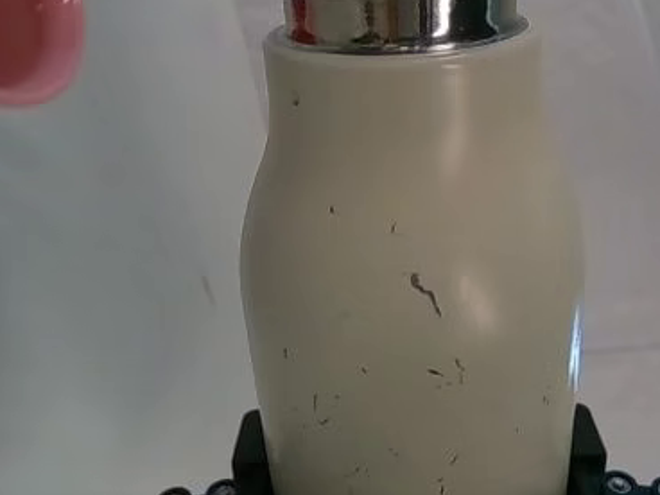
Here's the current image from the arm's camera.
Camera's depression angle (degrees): 14
